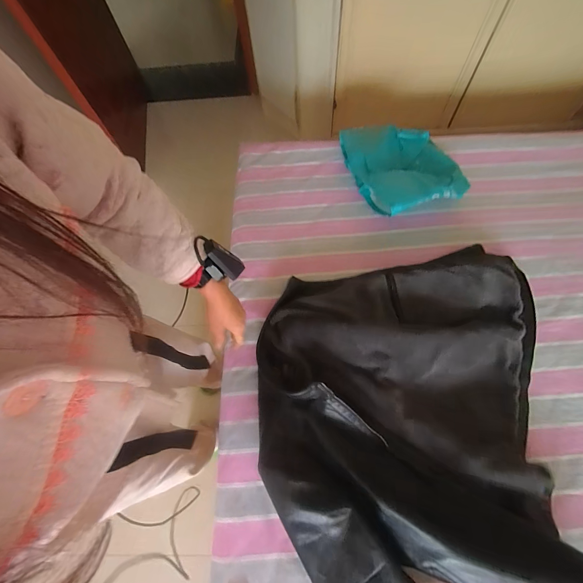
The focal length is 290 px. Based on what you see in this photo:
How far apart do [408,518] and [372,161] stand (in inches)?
39.75

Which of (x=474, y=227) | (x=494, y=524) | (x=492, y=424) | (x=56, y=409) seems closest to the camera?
(x=56, y=409)

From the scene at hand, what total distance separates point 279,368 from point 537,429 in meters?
0.620

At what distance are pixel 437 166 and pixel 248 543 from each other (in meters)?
1.156

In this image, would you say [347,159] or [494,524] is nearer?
[494,524]

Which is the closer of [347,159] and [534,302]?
[534,302]

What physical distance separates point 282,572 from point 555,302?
93.6cm

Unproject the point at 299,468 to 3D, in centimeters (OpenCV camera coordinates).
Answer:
(1.7, 36.3, 59.6)

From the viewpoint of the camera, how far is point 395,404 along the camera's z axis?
2.185ft

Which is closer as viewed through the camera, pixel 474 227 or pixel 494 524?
pixel 494 524

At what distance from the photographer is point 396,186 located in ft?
3.027

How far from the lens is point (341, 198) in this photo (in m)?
0.989

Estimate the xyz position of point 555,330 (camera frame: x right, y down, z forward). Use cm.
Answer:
(69.7, 10.2, 76.5)

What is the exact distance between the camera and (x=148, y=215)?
0.374 metres

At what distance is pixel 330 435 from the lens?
0.628m

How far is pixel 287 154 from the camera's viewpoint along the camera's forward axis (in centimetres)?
108.5

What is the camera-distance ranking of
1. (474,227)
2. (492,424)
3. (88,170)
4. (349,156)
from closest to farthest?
(88,170)
(492,424)
(474,227)
(349,156)

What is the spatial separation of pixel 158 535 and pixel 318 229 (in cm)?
100.3

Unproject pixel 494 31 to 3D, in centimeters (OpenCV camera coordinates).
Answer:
(88.9, -114.1, 127.3)

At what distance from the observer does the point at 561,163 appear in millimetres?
1003

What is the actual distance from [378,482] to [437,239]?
676mm

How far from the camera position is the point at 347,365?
27.63 inches

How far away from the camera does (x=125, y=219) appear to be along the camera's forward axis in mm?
349
